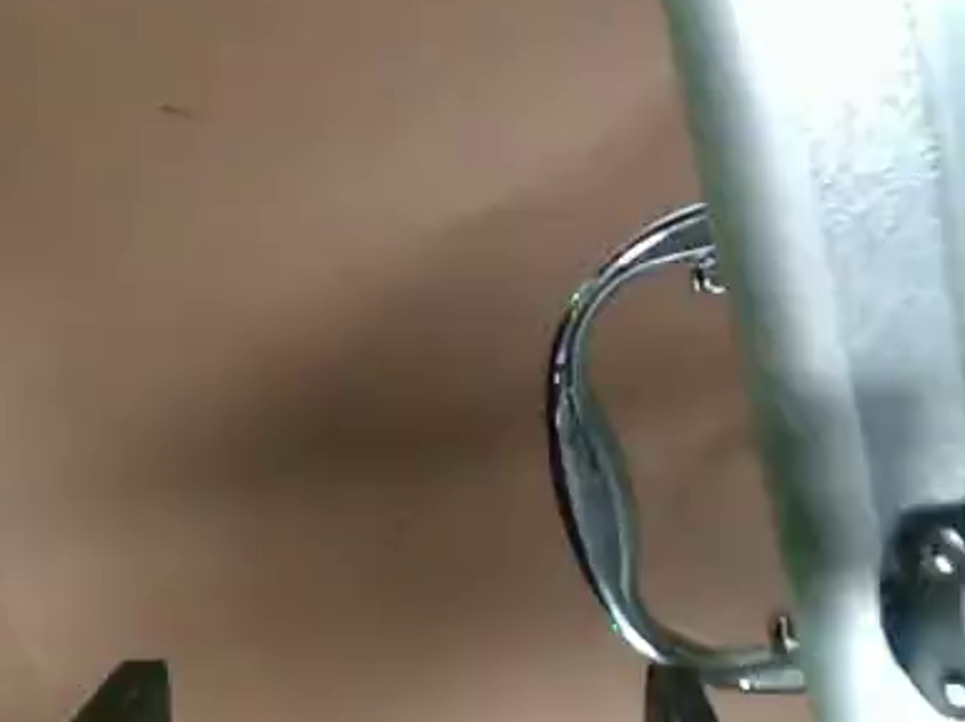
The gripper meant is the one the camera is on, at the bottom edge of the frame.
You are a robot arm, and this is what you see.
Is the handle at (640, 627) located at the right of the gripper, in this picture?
Yes.
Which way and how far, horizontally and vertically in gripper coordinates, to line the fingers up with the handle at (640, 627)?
Right by 2.0 inches, down by 0.8 inches.
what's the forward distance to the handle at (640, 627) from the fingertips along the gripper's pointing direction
~3.1 inches.
